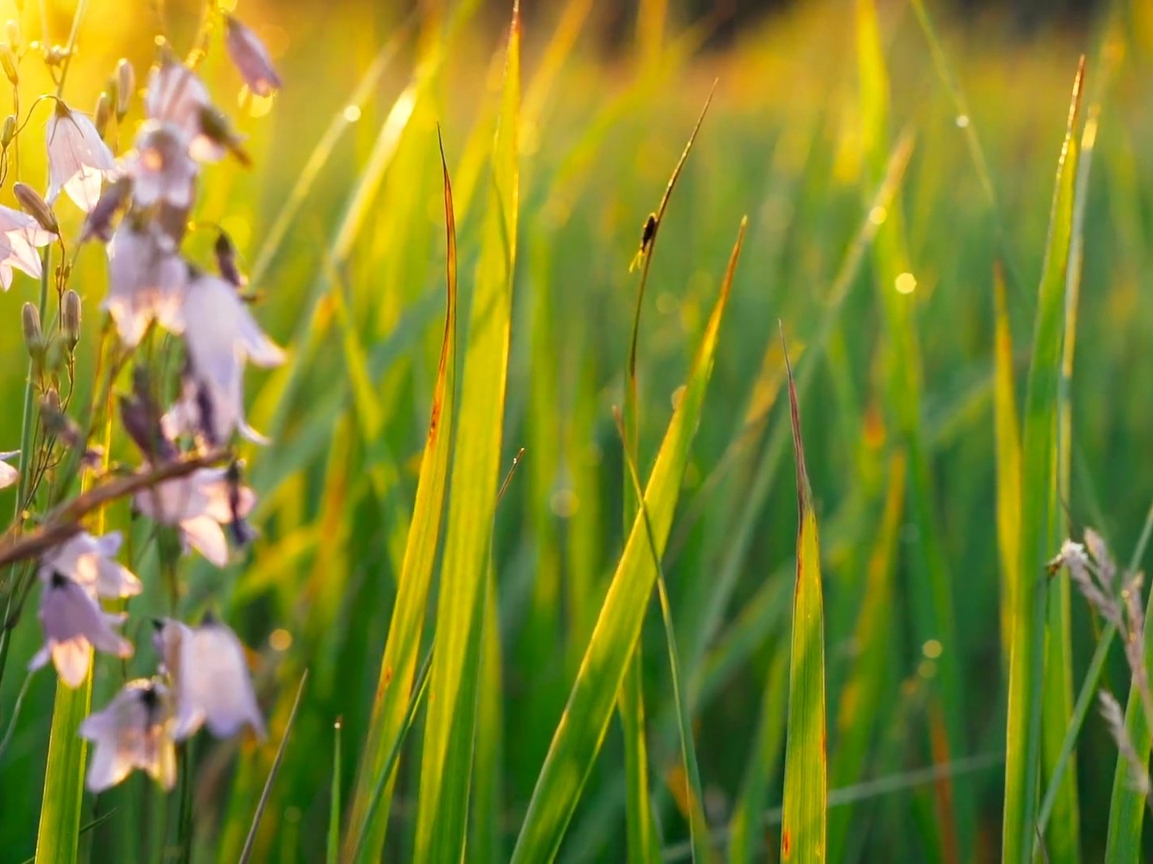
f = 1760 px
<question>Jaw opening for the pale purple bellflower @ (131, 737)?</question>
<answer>16 mm</answer>
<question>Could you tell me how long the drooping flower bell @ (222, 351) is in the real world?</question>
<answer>20 mm</answer>
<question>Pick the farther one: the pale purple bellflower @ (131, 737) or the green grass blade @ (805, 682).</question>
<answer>the green grass blade</answer>
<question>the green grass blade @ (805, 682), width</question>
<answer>6 mm</answer>
